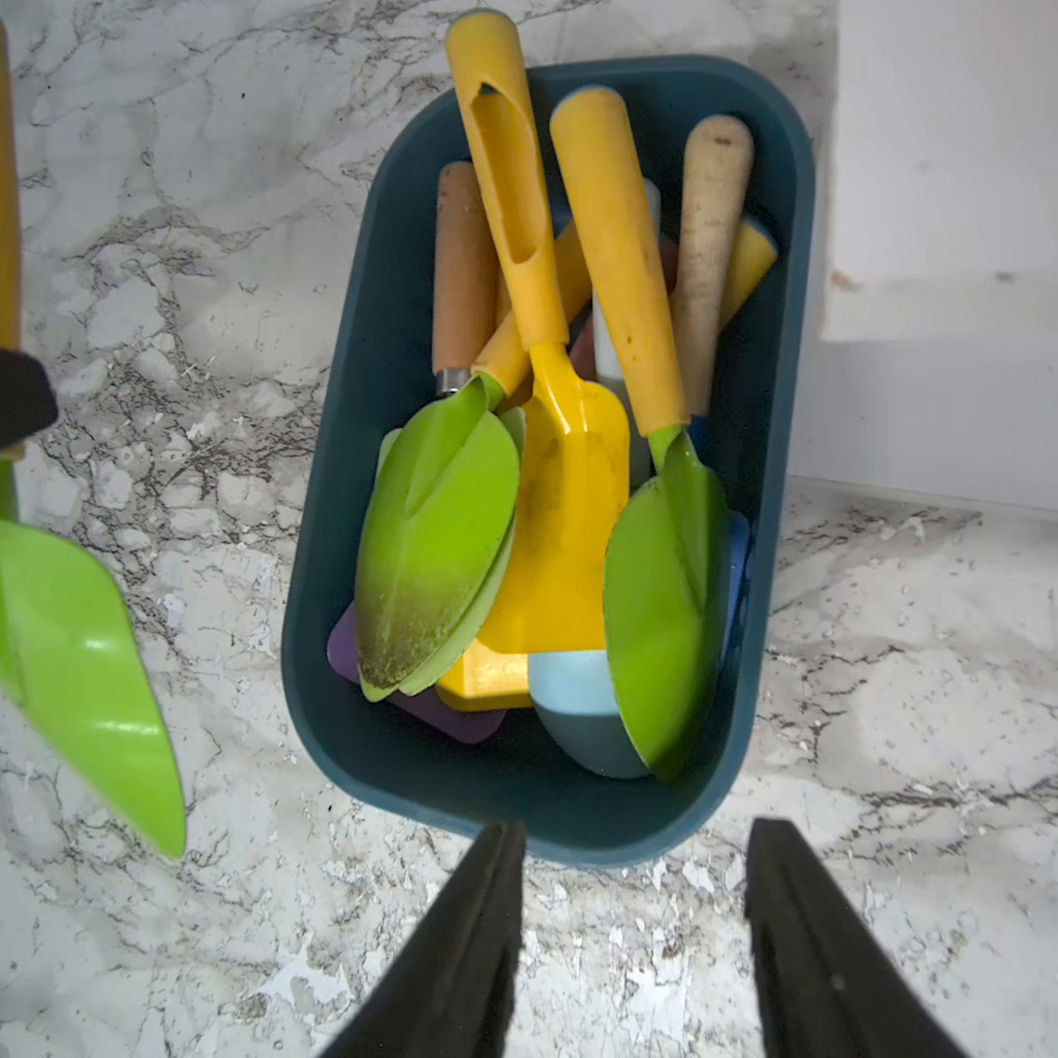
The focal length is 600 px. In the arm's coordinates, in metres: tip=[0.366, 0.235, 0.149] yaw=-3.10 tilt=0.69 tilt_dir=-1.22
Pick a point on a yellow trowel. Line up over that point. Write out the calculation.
Yellow trowel: at (566, 512)
Spot straight below the gripper: (695, 759)
Offset right in the picture ≈ -0.043 m
Offset up in the picture ≈ 0.074 m
Picture right, in the arm's axes = (cos(yaw), sin(yaw)) = (cos(-3.10), sin(-3.10)) = (-0.999, -0.042)
Picture up, in the arm's axes = (-sin(yaw), cos(yaw)) = (0.042, -0.999)
Move = offset right × picture right + offset up × picture up = -0.043 × (-0.999, -0.042) + 0.074 × (0.042, -0.999) = (0.046, -0.072) m
Target = tip + move = (0.366, 0.235) + (0.046, -0.072) = (0.412, 0.163) m
Length of the move = √(0.046² + (-0.072)²) = 0.085 m
Already lined up (within 0.02 m)? 0.085 ≥ 0.02, so no
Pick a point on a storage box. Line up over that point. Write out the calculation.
Storage box: at (337, 512)
Spot straight below the gripper: (695, 759)
Offset right in the picture ≈ -0.128 m
Offset up in the picture ≈ 0.075 m
Picture right, in the arm's axes = (cos(yaw), sin(yaw)) = (cos(-3.10), sin(-3.10)) = (-0.999, -0.042)
Picture up, in the arm's axes = (-sin(yaw), cos(yaw)) = (0.042, -0.999)
Move = offset right × picture right + offset up × picture up = -0.128 × (-0.999, -0.042) + 0.075 × (0.042, -0.999) = (0.131, -0.070) m
Target = tip + move = (0.366, 0.235) + (0.131, -0.070) = (0.497, 0.165) m
Length of the move = √(0.131² + (-0.070)²) = 0.149 m
Already lined up (within 0.02 m)? 0.149 ≥ 0.02, so no
